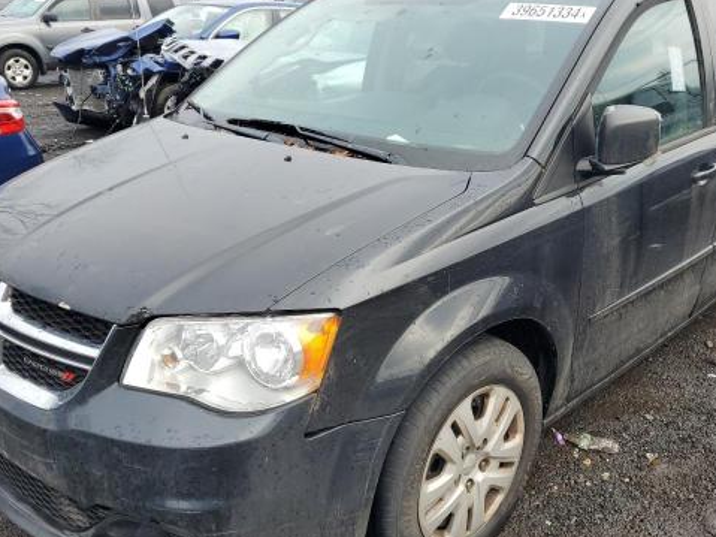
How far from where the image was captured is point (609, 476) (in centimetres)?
303

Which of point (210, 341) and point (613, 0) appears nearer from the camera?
point (210, 341)

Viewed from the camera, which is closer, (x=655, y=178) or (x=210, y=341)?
(x=210, y=341)

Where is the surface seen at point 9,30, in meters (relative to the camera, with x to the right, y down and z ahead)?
(-6.68, -4.56, 15.05)

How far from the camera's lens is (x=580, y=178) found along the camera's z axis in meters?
2.57

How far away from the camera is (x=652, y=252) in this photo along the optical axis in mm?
2992

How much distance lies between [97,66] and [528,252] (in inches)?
322

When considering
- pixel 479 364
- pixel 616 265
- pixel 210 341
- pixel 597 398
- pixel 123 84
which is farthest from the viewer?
pixel 123 84

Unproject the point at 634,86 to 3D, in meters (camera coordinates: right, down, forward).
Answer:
(1.04, -0.68, 2.87)

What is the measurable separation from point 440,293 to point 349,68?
1.47 metres

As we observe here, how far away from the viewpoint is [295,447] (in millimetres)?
1882

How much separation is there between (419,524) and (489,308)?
668 millimetres

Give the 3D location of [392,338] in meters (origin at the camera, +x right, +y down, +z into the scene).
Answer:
(0.09, 0.19, 2.02)

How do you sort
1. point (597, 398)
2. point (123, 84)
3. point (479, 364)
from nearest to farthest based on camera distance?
1. point (479, 364)
2. point (597, 398)
3. point (123, 84)

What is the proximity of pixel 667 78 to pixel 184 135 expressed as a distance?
194 cm

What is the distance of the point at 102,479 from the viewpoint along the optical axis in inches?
75.4

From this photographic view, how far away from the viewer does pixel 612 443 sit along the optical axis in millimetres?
3260

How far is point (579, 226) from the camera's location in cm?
257

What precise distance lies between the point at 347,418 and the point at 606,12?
5.86 ft

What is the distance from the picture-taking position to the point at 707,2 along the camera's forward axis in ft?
11.0

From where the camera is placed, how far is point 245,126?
3.03 metres

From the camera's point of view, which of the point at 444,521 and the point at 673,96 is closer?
the point at 444,521

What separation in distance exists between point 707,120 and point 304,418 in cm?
239
